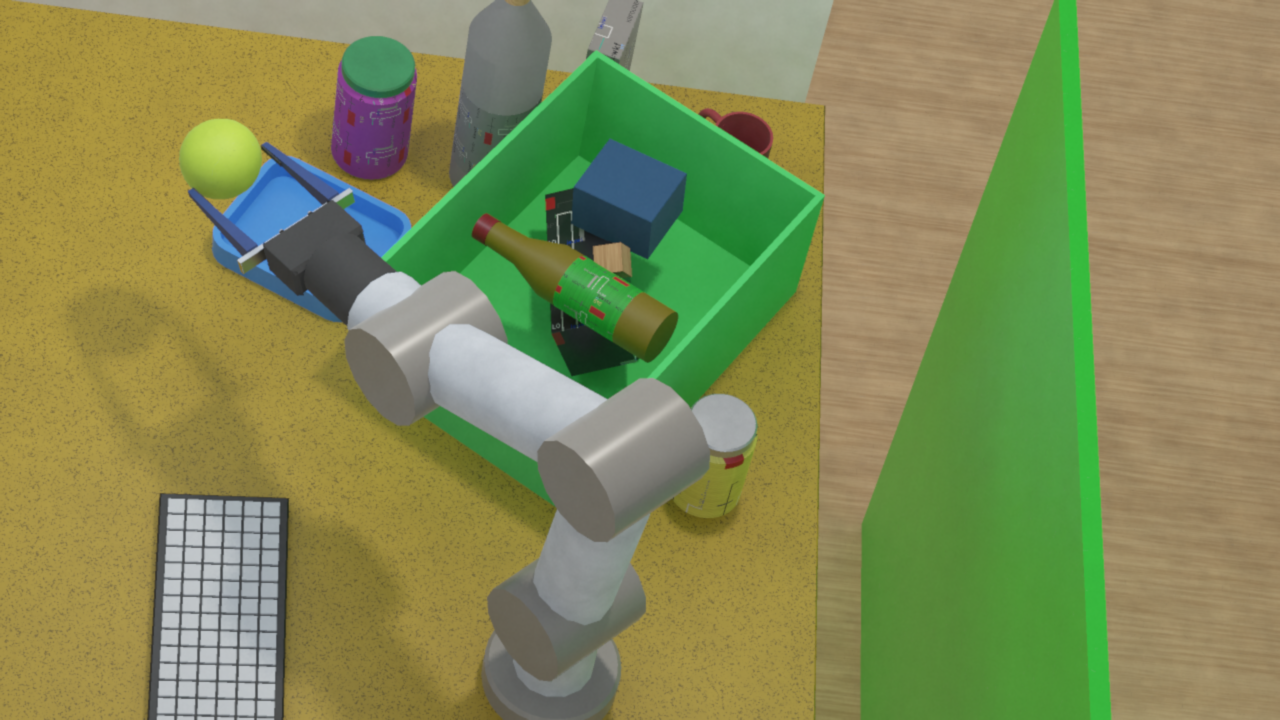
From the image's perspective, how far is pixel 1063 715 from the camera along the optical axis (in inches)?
114.93

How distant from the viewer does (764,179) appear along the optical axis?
127.61 inches

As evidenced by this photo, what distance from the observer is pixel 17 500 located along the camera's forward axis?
3.054 m

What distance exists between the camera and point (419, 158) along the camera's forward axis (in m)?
3.381

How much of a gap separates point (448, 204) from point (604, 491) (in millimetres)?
627

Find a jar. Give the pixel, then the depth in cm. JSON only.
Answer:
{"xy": [727, 455], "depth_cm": 306.1}

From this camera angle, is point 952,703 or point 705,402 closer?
point 705,402

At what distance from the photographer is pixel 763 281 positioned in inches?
125.69

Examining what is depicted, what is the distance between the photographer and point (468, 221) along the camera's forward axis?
3222mm

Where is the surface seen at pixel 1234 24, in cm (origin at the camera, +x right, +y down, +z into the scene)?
(95.7, -54.0, 490.2)

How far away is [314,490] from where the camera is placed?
3109 mm

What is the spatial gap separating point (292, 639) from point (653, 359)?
0.465 metres

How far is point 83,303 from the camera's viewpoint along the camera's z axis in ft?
10.514

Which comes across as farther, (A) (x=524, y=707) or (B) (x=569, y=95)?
(B) (x=569, y=95)

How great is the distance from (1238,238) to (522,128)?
1.769 metres

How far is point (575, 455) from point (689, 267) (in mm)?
763

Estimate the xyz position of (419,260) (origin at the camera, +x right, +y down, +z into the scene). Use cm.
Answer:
(-22.9, -10.3, 316.1)

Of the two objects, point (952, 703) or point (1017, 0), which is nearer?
point (952, 703)

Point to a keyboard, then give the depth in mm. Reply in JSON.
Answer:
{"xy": [219, 608], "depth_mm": 2998}
